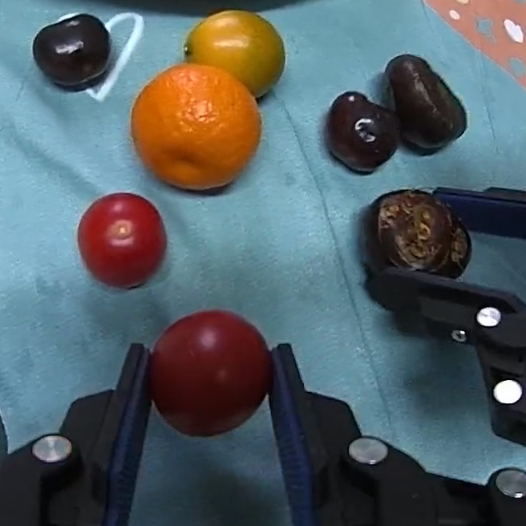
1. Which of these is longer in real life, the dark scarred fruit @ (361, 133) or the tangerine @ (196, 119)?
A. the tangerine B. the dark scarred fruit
A. the tangerine
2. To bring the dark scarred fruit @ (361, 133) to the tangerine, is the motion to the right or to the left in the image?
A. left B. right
A. left
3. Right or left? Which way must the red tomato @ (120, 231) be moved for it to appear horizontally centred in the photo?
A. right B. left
A. right
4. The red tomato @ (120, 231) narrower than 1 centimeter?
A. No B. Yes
A. No
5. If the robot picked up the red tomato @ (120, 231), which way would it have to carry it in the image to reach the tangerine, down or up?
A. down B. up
B. up
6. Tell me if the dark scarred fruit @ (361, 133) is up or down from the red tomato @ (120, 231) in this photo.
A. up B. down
A. up
